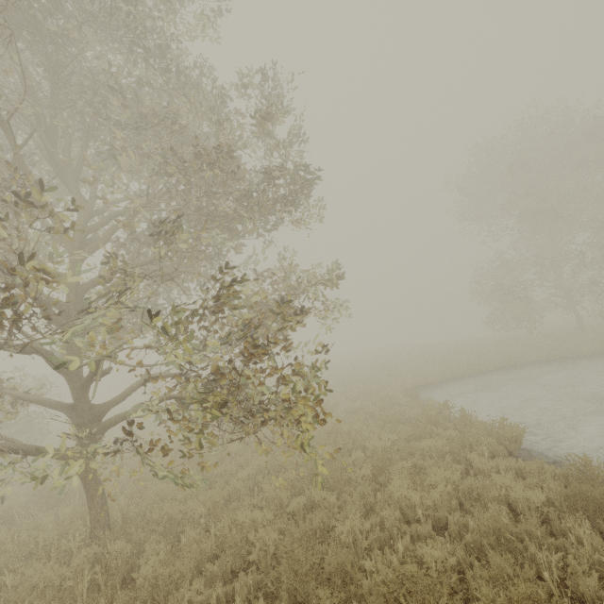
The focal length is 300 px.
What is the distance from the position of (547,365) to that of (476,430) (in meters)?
12.2

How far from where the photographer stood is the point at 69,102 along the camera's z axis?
7352mm

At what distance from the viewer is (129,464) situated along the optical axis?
10570mm

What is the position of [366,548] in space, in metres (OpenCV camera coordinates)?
(1.08, 4.12, 5.04)

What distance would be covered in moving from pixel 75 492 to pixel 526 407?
15.3 metres

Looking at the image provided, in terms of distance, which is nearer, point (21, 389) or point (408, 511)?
point (408, 511)

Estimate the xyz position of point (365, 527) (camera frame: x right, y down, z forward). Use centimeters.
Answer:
(103, 363, 488)

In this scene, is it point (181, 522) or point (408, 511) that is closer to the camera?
point (408, 511)

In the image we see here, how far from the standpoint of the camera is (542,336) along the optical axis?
24.2m

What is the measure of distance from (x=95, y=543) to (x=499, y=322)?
32515mm

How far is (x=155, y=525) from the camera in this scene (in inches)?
246

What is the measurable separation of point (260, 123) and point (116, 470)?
6.71m

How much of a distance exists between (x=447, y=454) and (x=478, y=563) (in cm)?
348

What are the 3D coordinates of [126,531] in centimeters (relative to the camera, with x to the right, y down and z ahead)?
(-374, 491, 646)

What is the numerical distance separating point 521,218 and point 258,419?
23.3m

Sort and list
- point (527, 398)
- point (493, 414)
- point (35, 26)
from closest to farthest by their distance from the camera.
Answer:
1. point (35, 26)
2. point (493, 414)
3. point (527, 398)

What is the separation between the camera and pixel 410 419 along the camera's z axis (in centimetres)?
1112

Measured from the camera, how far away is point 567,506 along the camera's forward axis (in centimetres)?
476

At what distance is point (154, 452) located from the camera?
1122 centimetres

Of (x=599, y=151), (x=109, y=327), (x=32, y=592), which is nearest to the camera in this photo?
(x=109, y=327)

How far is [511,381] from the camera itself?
48.0 ft

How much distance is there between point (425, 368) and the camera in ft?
62.3

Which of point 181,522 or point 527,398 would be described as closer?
point 181,522
